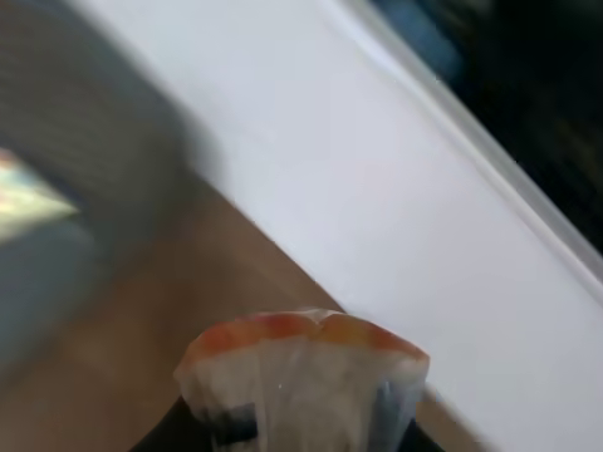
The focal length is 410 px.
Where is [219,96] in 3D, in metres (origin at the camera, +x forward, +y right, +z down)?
(0.591, -0.121, -0.190)

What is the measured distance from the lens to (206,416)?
6.4cm

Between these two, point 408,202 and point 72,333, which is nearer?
point 72,333

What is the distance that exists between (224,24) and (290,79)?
0.111 m

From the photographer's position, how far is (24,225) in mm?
472

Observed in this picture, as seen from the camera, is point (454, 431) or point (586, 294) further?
point (454, 431)

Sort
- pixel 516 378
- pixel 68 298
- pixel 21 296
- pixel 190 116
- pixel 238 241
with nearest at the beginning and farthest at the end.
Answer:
pixel 21 296 → pixel 68 298 → pixel 190 116 → pixel 238 241 → pixel 516 378

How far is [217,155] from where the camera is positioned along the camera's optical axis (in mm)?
661

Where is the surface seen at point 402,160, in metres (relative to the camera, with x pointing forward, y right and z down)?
(0.558, 0.135, -0.089)

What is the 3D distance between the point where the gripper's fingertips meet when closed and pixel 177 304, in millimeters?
516

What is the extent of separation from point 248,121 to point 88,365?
0.391 meters

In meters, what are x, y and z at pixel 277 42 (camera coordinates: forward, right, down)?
(0.515, -0.032, -0.233)

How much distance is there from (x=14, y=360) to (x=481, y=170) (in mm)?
599

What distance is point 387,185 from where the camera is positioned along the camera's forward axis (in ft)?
1.937

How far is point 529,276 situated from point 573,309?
86 mm

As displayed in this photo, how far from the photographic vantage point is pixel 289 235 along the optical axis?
2.369 ft

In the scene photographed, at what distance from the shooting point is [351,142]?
0.567 m

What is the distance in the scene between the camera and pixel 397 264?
677 mm

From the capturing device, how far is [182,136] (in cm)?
66.1

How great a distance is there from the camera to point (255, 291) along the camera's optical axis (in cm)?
66.4

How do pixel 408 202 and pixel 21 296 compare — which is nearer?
pixel 21 296

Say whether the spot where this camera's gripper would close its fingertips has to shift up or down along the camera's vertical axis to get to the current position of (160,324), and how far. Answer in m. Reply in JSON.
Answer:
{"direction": "down", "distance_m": 0.101}

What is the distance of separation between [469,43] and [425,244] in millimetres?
281

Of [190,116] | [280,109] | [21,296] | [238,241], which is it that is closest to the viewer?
[21,296]

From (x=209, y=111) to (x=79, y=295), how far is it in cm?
32.0

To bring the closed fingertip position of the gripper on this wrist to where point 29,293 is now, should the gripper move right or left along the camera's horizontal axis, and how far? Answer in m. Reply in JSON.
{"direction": "left", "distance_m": 0.308}

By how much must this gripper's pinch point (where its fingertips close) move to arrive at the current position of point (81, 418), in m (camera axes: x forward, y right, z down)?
(0.352, -0.245, 0.186)
